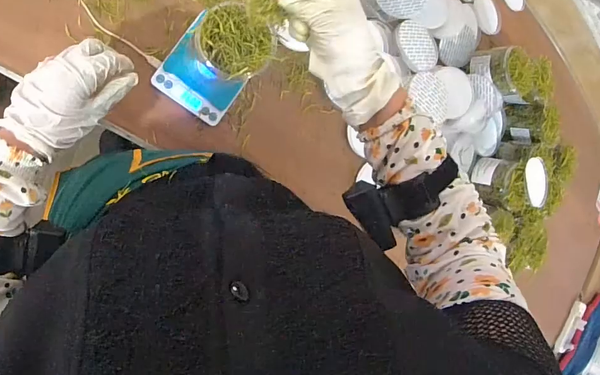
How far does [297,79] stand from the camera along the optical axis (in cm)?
54.8

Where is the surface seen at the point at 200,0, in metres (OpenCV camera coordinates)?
(-0.125, -0.253, 0.470)

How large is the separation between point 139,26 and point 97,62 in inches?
7.47

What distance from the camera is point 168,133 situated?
0.488m

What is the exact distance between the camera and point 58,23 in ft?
1.318

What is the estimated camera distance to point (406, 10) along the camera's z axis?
22.04 inches

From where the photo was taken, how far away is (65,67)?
270 millimetres

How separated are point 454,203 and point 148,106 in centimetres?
38.4

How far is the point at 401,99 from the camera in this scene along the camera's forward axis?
13.26 inches

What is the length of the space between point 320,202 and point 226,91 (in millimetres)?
220

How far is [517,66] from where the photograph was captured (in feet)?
1.894

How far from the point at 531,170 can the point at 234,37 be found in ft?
1.792

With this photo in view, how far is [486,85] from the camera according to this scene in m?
0.609

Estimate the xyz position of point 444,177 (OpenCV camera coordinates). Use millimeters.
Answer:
(141, -9, 359)

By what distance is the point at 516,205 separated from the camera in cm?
61.0

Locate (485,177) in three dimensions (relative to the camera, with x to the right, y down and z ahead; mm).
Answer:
(339, -16, 644)
